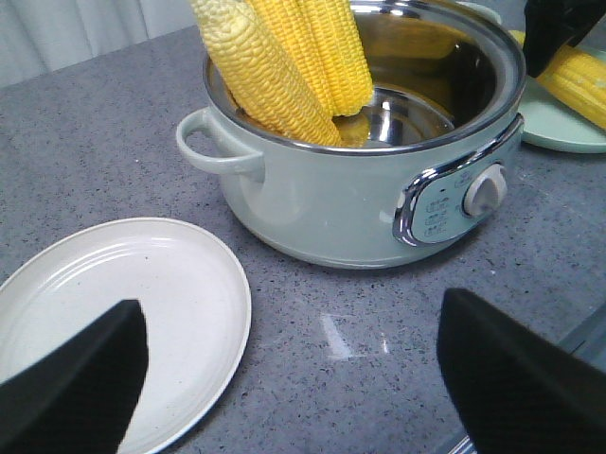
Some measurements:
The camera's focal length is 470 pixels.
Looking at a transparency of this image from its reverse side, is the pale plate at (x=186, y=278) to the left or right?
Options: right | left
right
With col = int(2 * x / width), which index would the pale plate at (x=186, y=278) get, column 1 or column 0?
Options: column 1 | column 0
column 0
